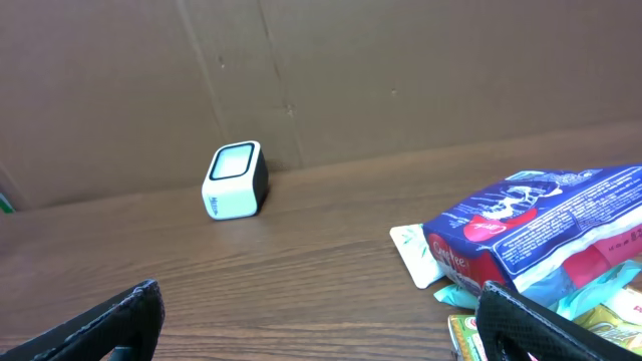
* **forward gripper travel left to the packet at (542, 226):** 3.9 in
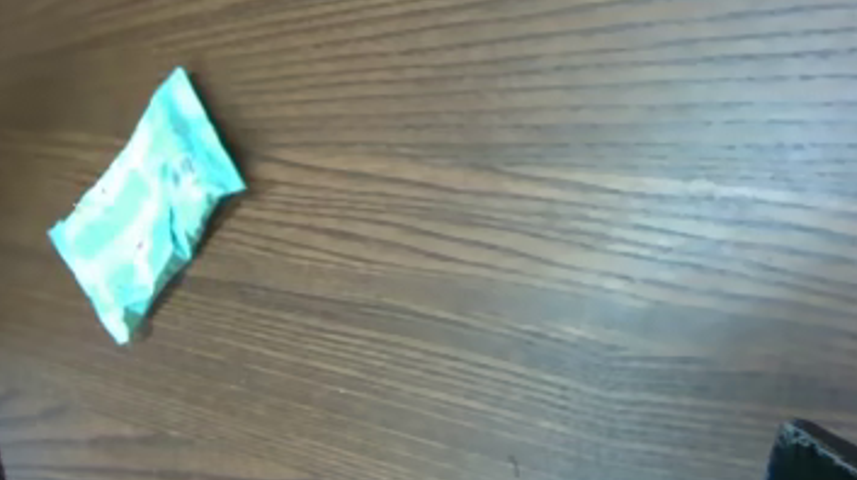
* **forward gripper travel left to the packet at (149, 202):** 12.0 in
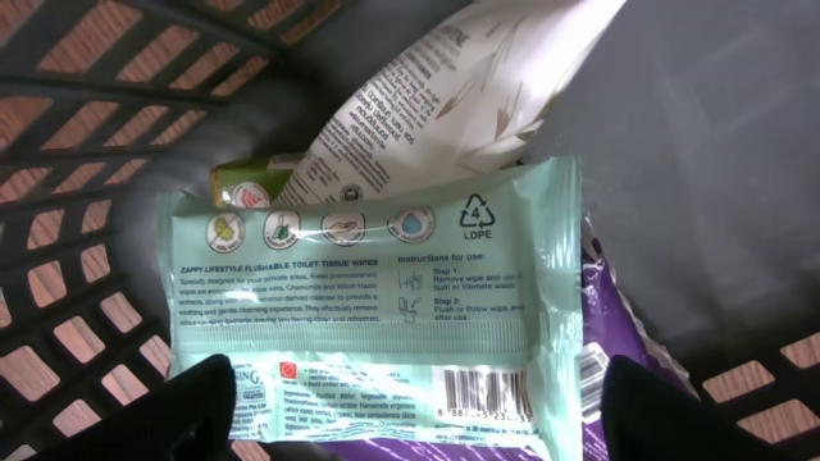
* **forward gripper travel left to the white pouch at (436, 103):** 2.3 in
